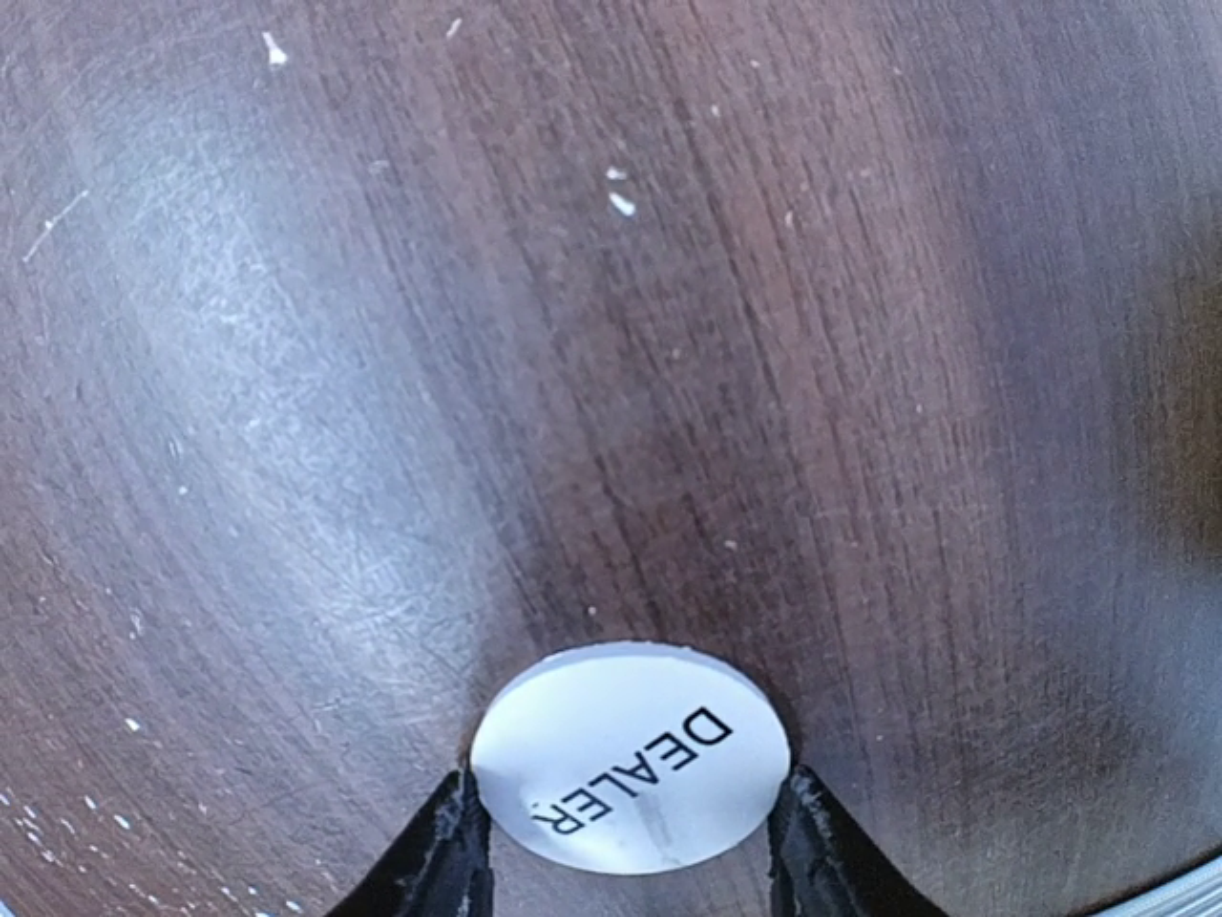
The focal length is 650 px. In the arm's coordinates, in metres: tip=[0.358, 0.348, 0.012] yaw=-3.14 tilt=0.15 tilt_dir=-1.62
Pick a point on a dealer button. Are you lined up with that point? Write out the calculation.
Dealer button: pixel (631, 759)
Going straight down, the gripper lands at: (631, 800)
Gap right in the image ≈ 0.000 m
Gap up in the image ≈ 0.013 m
Image right, in the arm's axes = (cos(yaw), sin(yaw)) = (cos(-3.14), sin(-3.14)) = (-1.000, -0.002)
Image up, in the arm's axes = (-sin(yaw), cos(yaw)) = (0.002, -1.000)
Move = gap right × image right + gap up × image up = 0.000 × (-1.000, -0.002) + 0.013 × (0.002, -1.000) = (0.000, -0.013) m
Goal = tip + move = (0.358, 0.348) + (0.000, -0.013) = (0.358, 0.335) m
Distance to move = √(0.000² + (-0.013)²) = 0.013 m
Lined up (within 0.02 m)? 0.013 < 0.02, so yes
